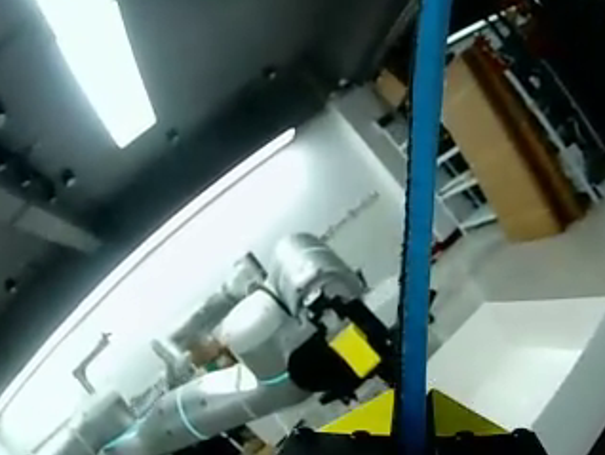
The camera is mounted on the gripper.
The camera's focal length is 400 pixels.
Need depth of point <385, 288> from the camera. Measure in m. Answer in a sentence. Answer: Point <385, 288> sits about 1.89 meters away.
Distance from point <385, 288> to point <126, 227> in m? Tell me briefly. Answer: Close to 3.96 meters.
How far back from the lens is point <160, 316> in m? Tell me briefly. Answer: About 4.62 meters.
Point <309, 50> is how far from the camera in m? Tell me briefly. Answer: Around 5.12 meters.
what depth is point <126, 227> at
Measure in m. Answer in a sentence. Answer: It's 4.80 meters away.
